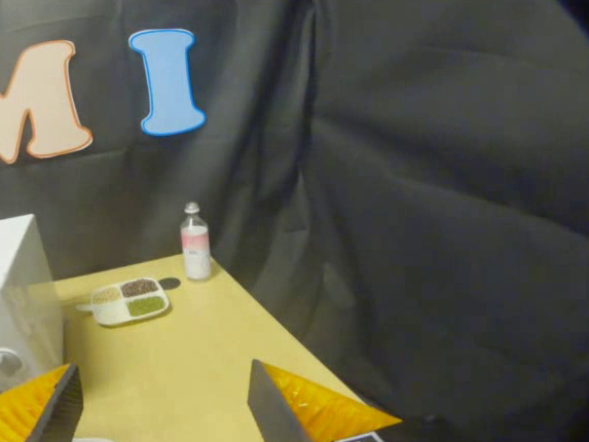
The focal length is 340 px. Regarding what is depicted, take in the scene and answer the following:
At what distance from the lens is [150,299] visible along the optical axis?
0.60 m

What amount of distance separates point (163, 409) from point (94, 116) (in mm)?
668

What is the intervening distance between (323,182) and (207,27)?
0.56 meters

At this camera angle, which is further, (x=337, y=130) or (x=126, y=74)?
(x=337, y=130)

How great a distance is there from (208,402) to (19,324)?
0.28 meters

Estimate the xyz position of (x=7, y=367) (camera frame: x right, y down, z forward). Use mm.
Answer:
(-308, 201, 232)

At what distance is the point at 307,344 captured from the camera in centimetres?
112.1

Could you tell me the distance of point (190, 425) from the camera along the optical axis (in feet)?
1.10

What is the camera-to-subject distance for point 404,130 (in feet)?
2.31

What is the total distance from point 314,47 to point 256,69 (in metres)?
0.22

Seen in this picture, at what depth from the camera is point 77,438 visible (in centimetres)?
26.2

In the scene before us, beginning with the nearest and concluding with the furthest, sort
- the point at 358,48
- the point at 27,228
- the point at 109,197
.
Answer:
the point at 27,228
the point at 109,197
the point at 358,48

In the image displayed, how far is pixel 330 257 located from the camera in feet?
3.29

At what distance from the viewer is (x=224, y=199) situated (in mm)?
854

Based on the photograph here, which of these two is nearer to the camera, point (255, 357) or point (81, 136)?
point (255, 357)

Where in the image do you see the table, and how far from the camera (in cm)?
(179, 358), 45.9 cm

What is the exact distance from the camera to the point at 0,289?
0.733ft

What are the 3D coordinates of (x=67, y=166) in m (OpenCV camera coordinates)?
(-0.485, -0.148, 0.584)

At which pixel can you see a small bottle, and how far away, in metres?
(196, 241), 0.671 metres
